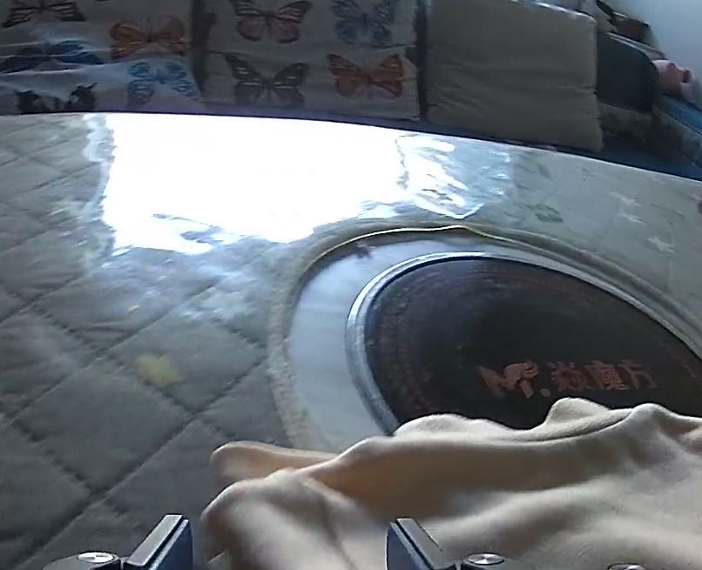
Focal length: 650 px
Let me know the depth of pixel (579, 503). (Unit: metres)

I'd estimate 0.216 metres.

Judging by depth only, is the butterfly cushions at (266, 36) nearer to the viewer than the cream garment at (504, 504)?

No

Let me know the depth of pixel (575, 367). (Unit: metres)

Depth: 0.333 metres.

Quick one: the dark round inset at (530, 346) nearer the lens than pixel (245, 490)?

No

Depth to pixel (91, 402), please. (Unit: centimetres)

Maybe 23.9 centimetres.

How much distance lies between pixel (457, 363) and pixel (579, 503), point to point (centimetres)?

It comes to 11.1 centimetres.

